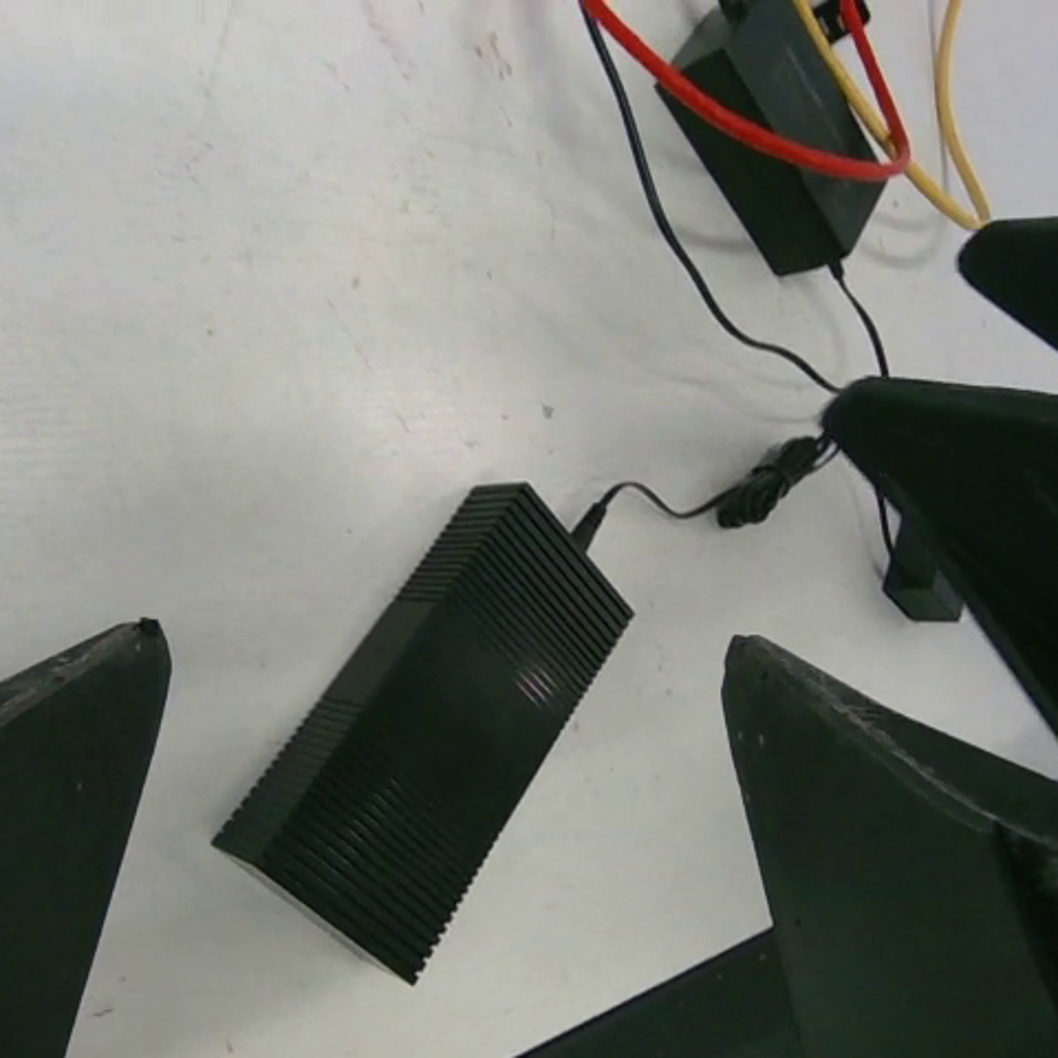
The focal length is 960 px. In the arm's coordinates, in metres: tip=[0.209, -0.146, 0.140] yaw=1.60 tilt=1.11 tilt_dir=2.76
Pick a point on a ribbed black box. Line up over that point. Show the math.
Ribbed black box: pixel (364, 825)
Going straight down, the gripper lands at: (146, 631)
Error right in the image ≈ 0.053 m
Error up in the image ≈ -0.053 m
Image right, in the arm's axes = (cos(yaw), sin(yaw)) = (cos(1.60), sin(1.60)) = (-0.029, 1.000)
Image up, in the arm's axes = (-sin(yaw), cos(yaw)) = (-1.000, -0.029)
Move = error right × image right + error up × image up = 0.053 × (-0.029, 1.000) + (-0.053) × (-1.000, -0.029) = (0.051, 0.055) m
Goal = tip + move = (0.209, -0.146) + (0.051, 0.055) = (0.260, -0.091) m
Distance to move = √(0.051² + 0.055²) = 0.075 m
Already lined up (within 0.02 m)? 0.075 ≥ 0.02, so no
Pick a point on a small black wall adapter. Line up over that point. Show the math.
Small black wall adapter: pixel (748, 56)
Going straight down, the gripper lands at: (146, 631)
Error right in the image ≈ 0.210 m
Error up in the image ≈ 0.220 m
Image right, in the arm's axes = (cos(yaw), sin(yaw)) = (cos(1.60), sin(1.60)) = (-0.029, 1.000)
Image up, in the arm's axes = (-sin(yaw), cos(yaw)) = (-1.000, -0.029)
Move = error right × image right + error up × image up = 0.210 × (-0.029, 1.000) + 0.220 × (-1.000, -0.029) = (-0.226, 0.204) m
Goal = tip + move = (0.209, -0.146) + (-0.226, 0.204) = (-0.017, 0.058) m
Distance to move = √((-0.226)² + 0.204²) = 0.304 m
Already lined up (within 0.02 m)? 0.304 ≥ 0.02, so no
